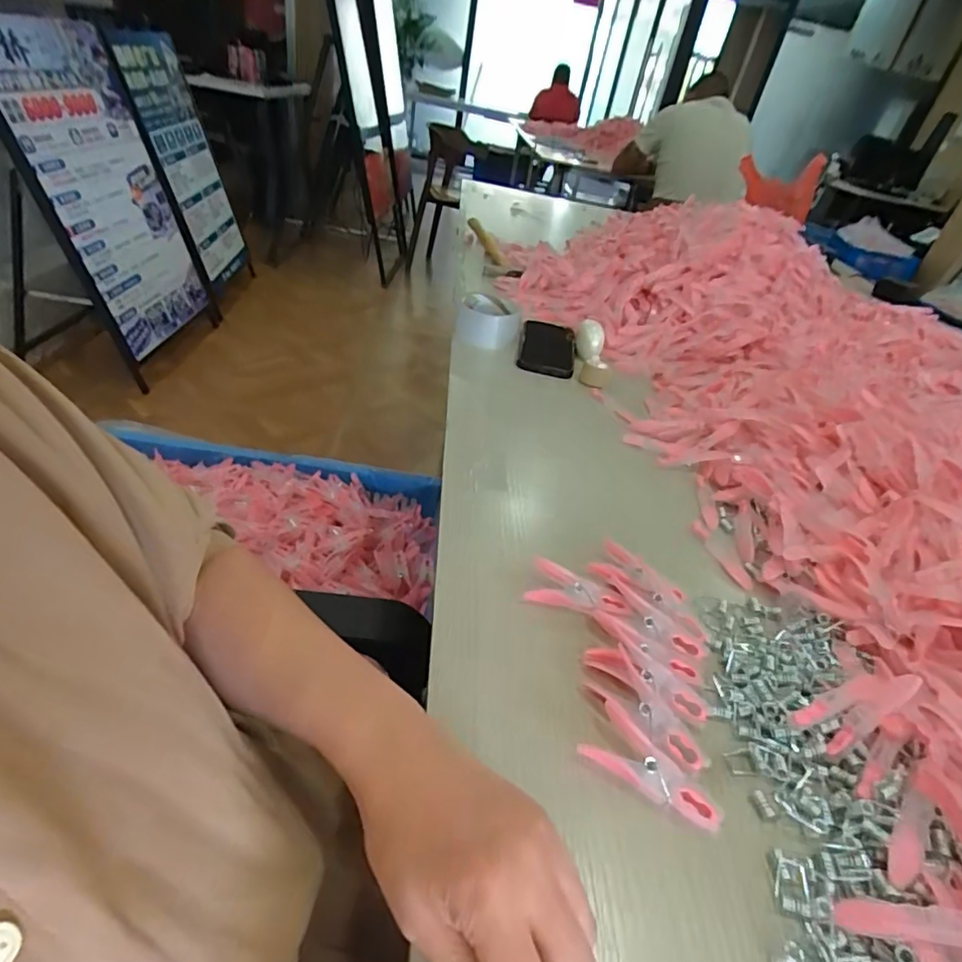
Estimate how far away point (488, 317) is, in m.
0.714
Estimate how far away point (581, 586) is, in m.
0.404
